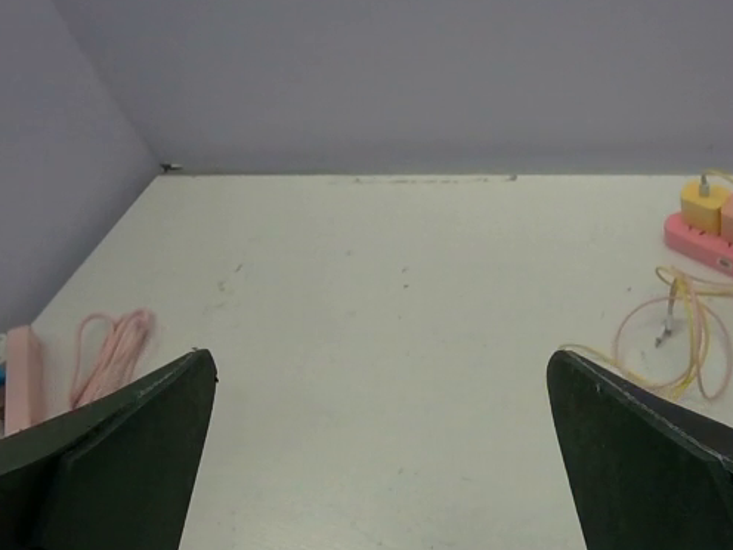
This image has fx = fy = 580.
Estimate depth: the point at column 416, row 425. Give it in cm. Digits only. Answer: 56.3
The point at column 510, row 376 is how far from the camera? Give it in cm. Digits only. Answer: 56.8
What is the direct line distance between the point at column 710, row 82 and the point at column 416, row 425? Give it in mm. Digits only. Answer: 491
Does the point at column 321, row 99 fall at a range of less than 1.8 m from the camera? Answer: yep
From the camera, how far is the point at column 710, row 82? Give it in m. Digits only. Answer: 0.627
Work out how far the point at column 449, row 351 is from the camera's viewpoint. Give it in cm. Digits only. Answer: 61.0
